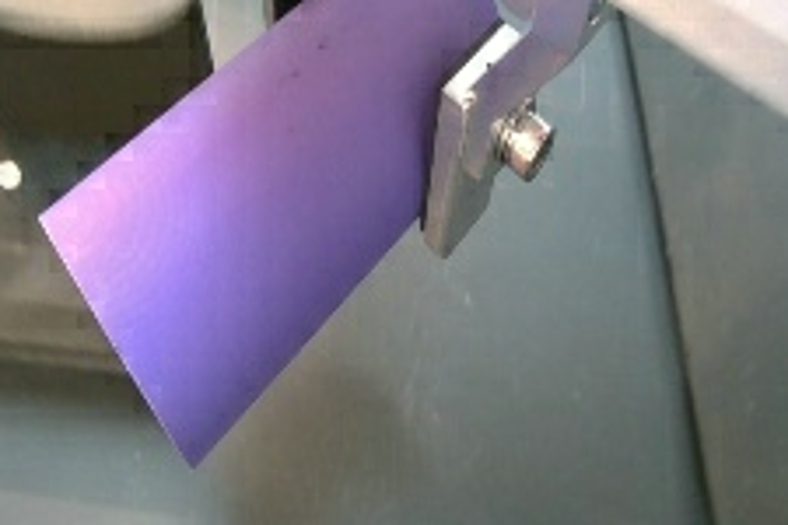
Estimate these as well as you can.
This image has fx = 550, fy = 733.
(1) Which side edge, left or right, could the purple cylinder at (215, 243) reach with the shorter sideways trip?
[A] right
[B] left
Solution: B
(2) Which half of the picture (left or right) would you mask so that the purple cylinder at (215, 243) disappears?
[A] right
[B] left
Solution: B
